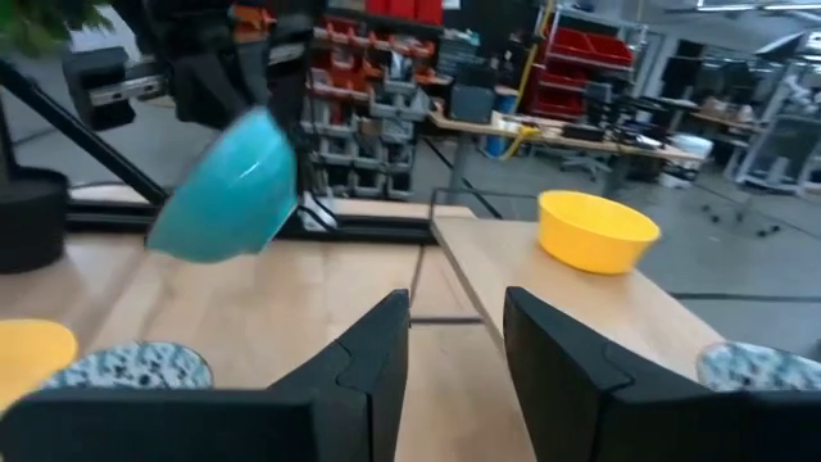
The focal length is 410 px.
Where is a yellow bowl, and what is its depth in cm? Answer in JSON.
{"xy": [597, 235], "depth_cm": 37.4}
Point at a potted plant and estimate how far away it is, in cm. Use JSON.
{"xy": [39, 21], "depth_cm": 39.4}
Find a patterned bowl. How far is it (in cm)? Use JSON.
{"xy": [137, 365], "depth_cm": 34.3}
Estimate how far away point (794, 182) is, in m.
3.914
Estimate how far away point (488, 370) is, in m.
0.460
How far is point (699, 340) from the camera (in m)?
0.319
